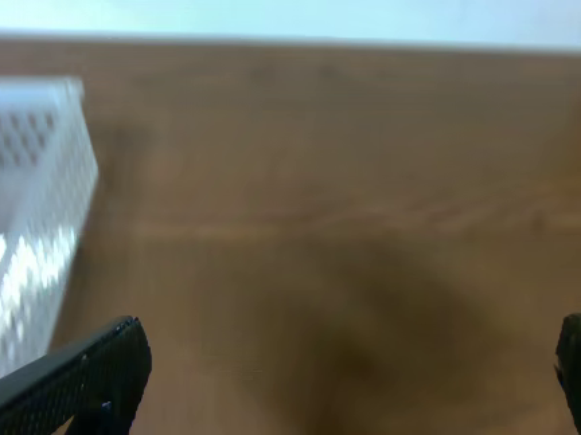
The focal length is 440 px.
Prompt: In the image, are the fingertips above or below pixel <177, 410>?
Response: Above.

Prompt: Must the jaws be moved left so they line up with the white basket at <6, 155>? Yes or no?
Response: Yes.

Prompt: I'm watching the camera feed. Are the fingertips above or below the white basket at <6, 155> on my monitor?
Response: Below.

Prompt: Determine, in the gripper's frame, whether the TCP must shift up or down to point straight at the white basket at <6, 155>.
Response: Down.

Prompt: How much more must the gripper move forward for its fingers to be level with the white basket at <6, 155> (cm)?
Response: About 28.8 centimetres.

